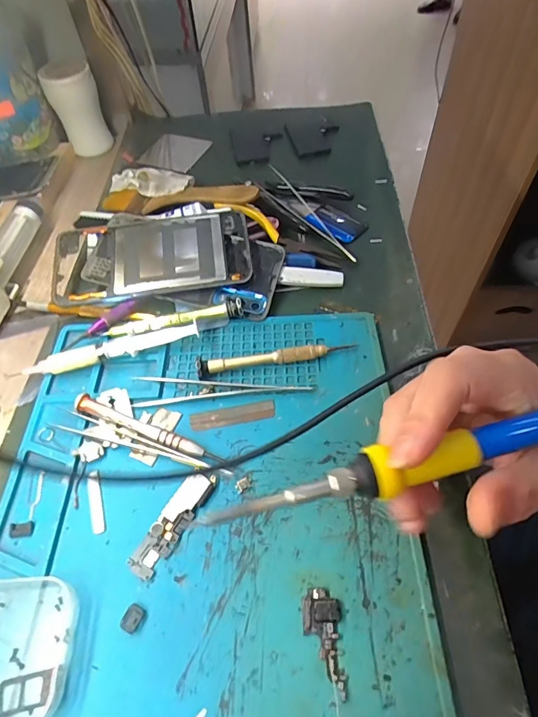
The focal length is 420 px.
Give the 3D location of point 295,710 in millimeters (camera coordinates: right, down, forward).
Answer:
(13, 166, 196)

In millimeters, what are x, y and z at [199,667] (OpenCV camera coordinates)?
(-35, 154, 207)

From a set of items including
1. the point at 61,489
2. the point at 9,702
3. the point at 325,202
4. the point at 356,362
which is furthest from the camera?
the point at 325,202

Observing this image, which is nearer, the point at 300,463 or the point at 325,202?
the point at 300,463

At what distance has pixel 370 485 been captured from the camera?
6.94 inches

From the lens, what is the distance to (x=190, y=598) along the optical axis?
0.223m

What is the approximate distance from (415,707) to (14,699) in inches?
7.45

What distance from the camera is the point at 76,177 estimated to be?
473 millimetres

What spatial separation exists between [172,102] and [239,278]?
3.243 ft

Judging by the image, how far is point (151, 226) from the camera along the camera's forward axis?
0.355 m

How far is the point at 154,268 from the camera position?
336 millimetres

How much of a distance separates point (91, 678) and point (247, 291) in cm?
25.8

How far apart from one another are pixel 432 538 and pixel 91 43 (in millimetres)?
567

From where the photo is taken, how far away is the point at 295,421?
0.906ft

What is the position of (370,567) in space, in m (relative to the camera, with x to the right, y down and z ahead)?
(0.055, 0.113, 0.226)

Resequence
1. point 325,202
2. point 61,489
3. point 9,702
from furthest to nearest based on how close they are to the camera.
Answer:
1. point 325,202
2. point 61,489
3. point 9,702

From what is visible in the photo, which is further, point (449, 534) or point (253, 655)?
point (449, 534)

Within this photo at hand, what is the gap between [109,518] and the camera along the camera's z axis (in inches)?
9.82

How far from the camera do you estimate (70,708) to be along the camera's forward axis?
20.0 centimetres

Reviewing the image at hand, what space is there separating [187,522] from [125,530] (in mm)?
37

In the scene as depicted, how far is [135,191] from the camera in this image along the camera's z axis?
1.375ft

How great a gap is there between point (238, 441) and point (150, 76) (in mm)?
443

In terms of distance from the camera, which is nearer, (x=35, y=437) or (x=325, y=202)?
(x=35, y=437)
